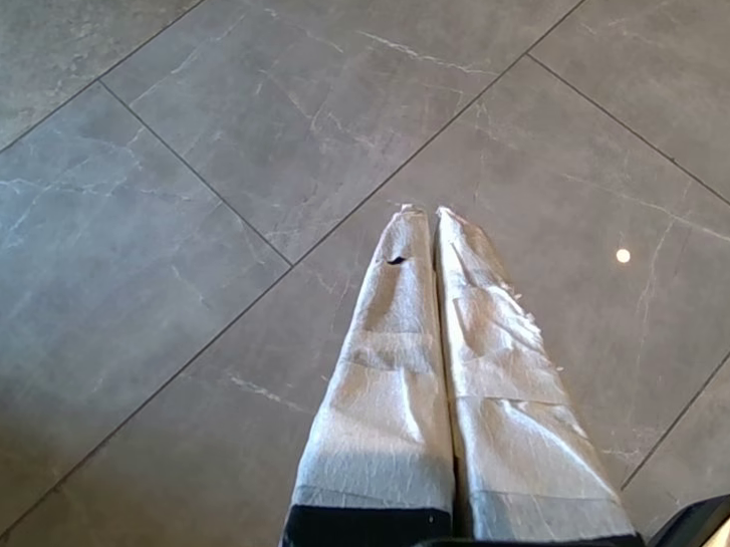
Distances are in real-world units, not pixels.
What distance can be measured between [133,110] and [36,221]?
17.8 cm

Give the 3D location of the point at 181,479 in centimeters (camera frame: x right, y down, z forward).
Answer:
(-18.4, 20.7, 65.6)

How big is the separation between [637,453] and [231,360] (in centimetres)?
42.8

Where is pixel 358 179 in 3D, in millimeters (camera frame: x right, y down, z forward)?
(-7, -111, 772)

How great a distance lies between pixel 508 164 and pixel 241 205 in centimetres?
32.0

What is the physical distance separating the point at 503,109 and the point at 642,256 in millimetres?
242

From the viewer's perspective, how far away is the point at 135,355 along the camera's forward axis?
702mm

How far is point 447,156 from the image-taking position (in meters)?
0.781

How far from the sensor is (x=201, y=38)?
85.0 cm

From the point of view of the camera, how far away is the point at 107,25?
0.861 metres

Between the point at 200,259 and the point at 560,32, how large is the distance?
54.4 centimetres

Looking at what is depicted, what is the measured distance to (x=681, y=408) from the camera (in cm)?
67.2

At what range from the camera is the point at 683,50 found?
83.1 centimetres

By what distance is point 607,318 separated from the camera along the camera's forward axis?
0.708 metres

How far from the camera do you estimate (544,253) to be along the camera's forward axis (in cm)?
73.5

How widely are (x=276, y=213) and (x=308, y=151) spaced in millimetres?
90

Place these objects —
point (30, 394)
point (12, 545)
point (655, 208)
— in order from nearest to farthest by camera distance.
1. point (12, 545)
2. point (30, 394)
3. point (655, 208)

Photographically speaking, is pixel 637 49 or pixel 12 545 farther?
pixel 637 49

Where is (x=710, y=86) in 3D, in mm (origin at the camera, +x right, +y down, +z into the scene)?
(435, -235, 811)

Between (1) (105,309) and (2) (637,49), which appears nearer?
(1) (105,309)

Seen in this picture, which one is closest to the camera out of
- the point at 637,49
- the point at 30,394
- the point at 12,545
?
the point at 12,545

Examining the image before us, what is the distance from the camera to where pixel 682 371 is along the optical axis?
0.686 meters

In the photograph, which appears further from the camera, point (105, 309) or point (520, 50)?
point (520, 50)
